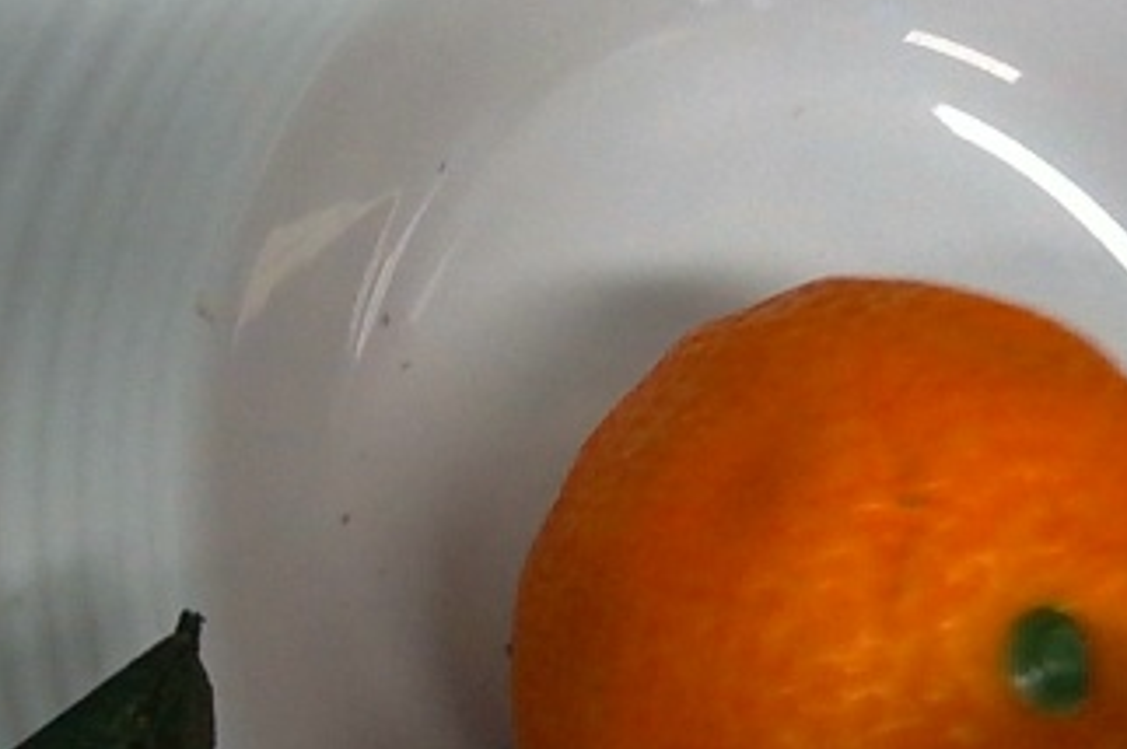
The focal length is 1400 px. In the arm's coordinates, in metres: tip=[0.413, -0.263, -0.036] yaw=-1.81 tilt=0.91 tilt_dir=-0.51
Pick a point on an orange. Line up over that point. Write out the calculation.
Orange: pixel (887, 638)
Going straight down, the gripper lands at: (750, 710)
Gap right in the picture ≈ 0.009 m
Gap up in the picture ≈ 0.005 m
Picture right, in the arm's axes = (cos(yaw), sin(yaw)) = (cos(-1.81), sin(-1.81)) = (-0.237, -0.972)
Picture up, in the arm's axes = (-sin(yaw), cos(yaw)) = (0.972, -0.237)
Move = gap right * picture right + gap up * picture up = 0.009 * (-0.237, -0.972) + 0.005 * (0.972, -0.237) = (0.003, -0.010) m
Goal = tip + move = (0.413, -0.263) + (0.003, -0.010) = (0.416, -0.273) m
Distance to move = sqrt(0.003^2 + (-0.010)^2) = 0.010 m
Already lined up (within 0.02 m)? 0.010 < 0.02, so yes
